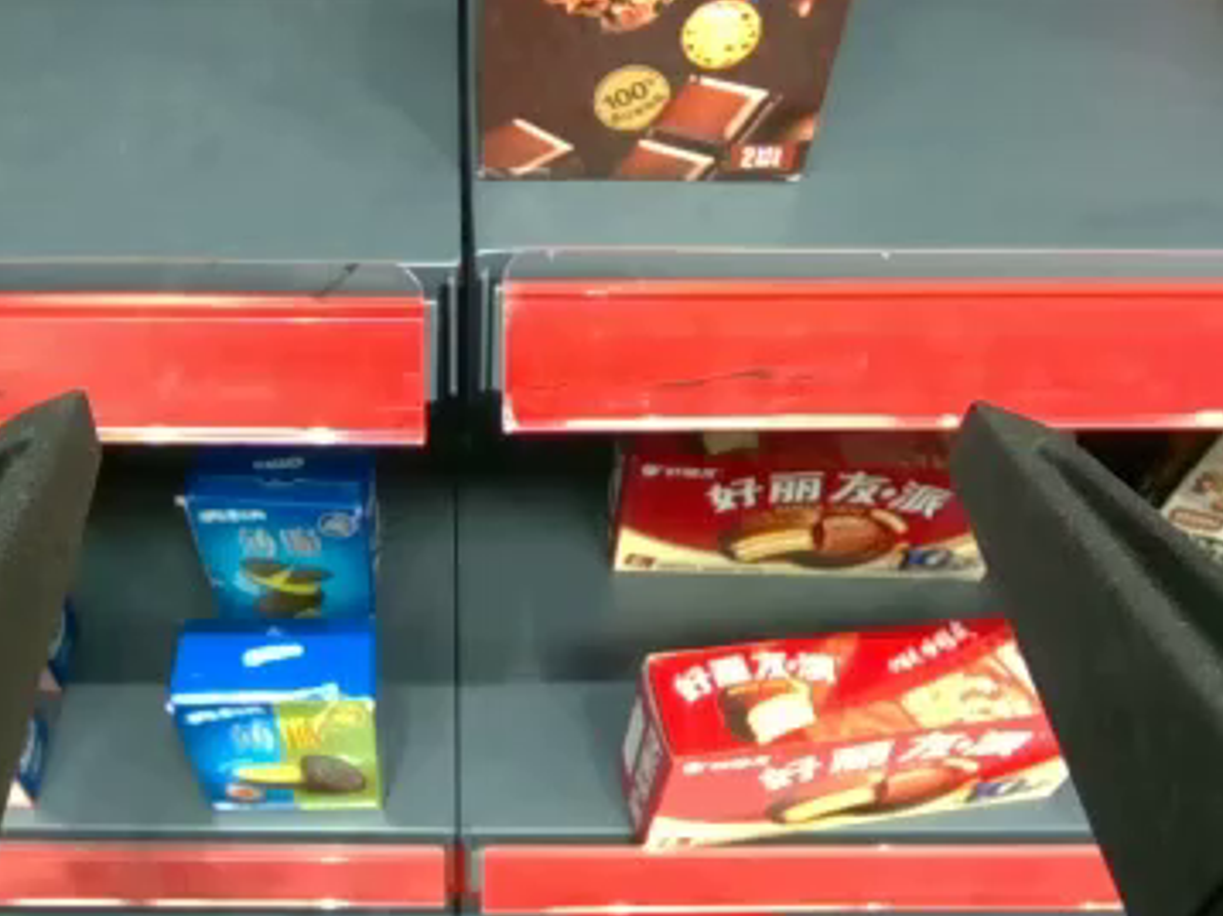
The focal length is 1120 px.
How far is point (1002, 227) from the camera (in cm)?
28.9
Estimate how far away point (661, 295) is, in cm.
28.0
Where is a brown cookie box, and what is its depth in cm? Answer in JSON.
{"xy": [681, 8], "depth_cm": 26.7}
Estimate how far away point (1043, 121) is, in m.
0.313
